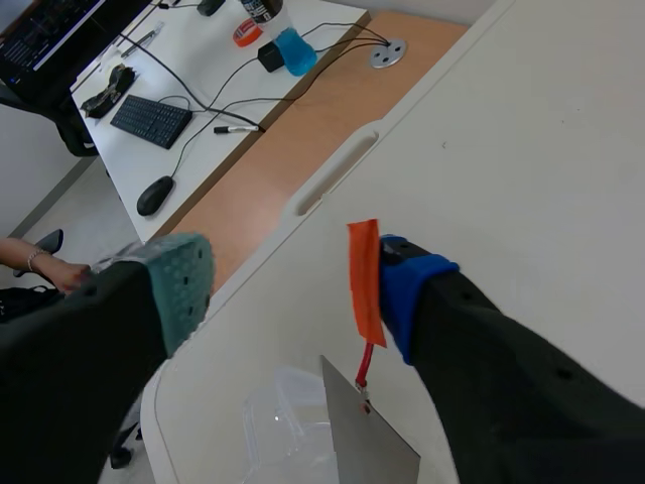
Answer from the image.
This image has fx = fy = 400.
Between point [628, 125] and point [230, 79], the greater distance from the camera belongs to point [230, 79].
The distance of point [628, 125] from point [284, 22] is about 704 millimeters.
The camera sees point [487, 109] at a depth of 314 millimeters.
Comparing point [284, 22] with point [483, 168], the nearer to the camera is point [483, 168].
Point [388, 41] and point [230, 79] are 432 millimeters apart.
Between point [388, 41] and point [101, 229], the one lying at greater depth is point [101, 229].
